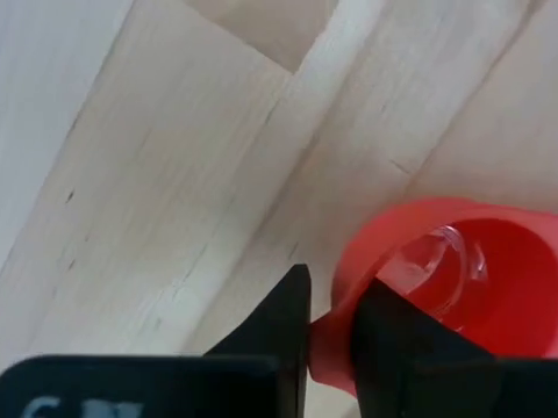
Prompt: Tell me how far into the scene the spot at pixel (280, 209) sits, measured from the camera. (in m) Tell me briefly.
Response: 0.114 meters, roughly.

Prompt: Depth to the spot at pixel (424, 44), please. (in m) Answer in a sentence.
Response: The depth is 0.104 meters.

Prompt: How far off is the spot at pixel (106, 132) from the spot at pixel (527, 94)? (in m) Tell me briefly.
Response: Around 0.122 meters.

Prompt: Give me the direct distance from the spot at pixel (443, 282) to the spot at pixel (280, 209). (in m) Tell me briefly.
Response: About 0.054 meters, straight-line.

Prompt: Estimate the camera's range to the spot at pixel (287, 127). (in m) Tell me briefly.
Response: 0.109 meters from the camera.

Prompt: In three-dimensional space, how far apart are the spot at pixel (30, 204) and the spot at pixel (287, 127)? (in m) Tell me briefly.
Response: Around 0.081 meters, point to point.

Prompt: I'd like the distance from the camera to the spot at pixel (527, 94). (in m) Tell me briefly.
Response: Around 0.106 meters.

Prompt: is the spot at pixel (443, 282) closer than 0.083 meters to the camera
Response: No

